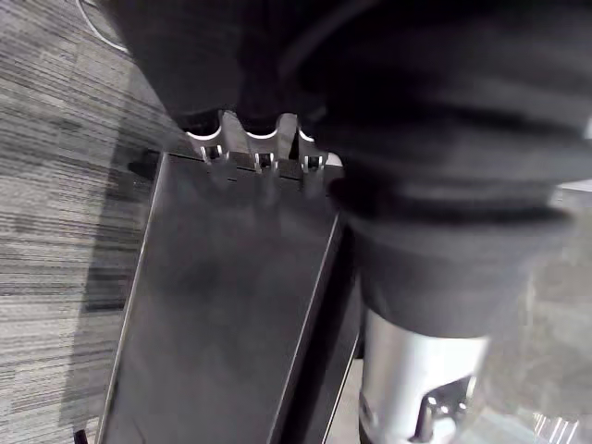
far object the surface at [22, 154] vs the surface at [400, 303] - the surface at [22, 154]
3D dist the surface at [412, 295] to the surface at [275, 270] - 17.2 cm
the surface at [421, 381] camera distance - 6.1 cm
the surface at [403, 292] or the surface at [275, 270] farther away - the surface at [275, 270]
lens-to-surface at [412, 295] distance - 6.2 cm
